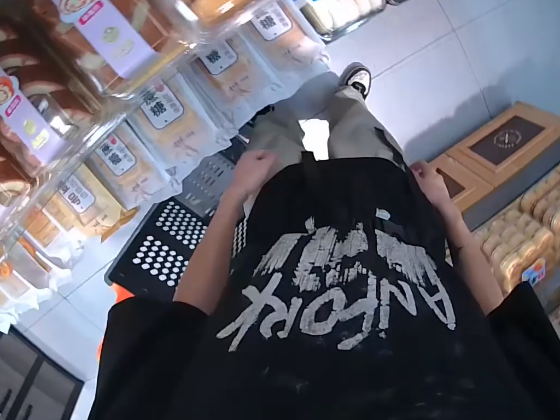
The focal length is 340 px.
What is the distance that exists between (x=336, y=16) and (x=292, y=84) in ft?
0.499

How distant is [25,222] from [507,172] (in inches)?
56.11

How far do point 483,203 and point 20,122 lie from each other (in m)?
1.151

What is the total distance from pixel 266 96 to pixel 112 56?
0.386 m

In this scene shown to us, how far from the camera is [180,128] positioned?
51.1 centimetres

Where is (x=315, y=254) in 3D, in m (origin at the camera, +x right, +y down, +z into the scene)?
(0.035, 0.044, 0.331)

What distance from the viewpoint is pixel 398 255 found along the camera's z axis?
321 millimetres

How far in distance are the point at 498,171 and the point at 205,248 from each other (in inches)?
40.05

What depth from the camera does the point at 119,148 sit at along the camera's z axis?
1.691ft

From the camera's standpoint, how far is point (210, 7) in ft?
0.760

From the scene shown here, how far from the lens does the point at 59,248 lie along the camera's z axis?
676 mm

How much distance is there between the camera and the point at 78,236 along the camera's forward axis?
2.258 ft

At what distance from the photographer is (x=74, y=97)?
0.272 meters

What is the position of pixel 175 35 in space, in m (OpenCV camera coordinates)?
(-0.080, -0.147, 0.242)

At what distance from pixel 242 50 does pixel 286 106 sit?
2.266 feet

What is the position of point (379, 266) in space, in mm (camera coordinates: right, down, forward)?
(91, 49, 292)

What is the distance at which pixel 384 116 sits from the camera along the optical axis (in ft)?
4.072

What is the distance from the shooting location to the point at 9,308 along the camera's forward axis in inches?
25.89
